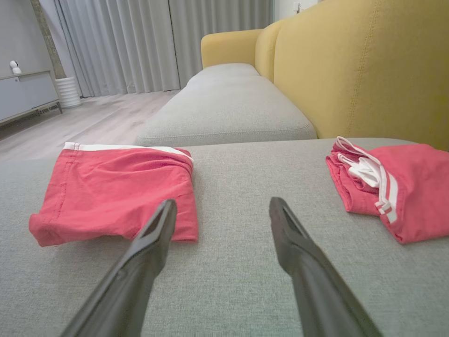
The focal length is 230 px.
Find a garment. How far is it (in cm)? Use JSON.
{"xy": [114, 180], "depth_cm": 24.8}
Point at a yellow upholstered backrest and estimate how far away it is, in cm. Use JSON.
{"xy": [380, 61], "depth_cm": 48.1}
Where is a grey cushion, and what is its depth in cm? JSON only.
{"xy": [6, 287], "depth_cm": 20.1}
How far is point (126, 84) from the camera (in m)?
3.667
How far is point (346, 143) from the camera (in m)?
0.320
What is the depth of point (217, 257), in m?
0.210
